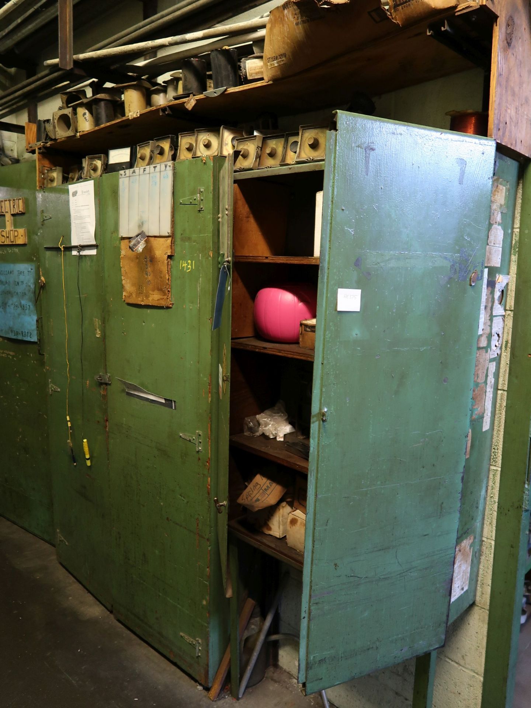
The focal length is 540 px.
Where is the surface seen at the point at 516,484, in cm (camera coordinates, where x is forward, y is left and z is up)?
(185, -86, -45)

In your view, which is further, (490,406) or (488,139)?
(490,406)

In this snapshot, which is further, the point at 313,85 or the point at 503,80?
the point at 313,85

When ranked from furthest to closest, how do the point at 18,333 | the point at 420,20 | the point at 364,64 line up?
1. the point at 18,333
2. the point at 364,64
3. the point at 420,20

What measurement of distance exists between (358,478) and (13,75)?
13.8 feet

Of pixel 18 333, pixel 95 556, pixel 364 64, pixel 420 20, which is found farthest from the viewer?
pixel 18 333

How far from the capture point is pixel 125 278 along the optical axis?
2266mm

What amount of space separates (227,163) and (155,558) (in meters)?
1.67

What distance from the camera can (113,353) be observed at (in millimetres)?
2424

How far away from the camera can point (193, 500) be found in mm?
2146

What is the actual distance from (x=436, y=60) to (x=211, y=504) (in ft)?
5.66

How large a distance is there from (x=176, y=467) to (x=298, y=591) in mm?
778

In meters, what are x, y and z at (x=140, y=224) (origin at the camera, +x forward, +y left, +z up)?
(2.16, 0.50, 0.52)

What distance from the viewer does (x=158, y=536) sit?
2330 millimetres

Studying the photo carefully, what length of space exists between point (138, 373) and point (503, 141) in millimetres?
1601

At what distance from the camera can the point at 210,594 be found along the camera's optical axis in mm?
2160

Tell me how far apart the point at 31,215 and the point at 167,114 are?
51.6 inches

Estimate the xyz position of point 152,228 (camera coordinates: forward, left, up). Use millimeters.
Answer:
(2104, 441, 491)

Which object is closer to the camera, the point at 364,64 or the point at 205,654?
the point at 364,64

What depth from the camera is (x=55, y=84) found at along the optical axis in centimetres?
352

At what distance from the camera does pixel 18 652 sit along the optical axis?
7.95 ft

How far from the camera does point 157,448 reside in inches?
89.0

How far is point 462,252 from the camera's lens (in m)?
1.56
